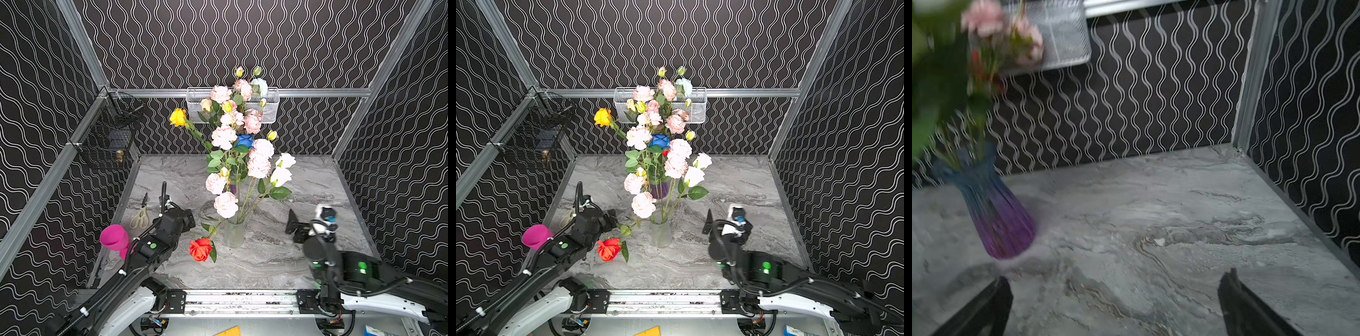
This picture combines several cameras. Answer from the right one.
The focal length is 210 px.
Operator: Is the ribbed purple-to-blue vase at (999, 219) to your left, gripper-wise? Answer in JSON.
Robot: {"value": true}
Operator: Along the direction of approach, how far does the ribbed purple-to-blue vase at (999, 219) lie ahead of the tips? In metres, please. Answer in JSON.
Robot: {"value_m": 0.261}
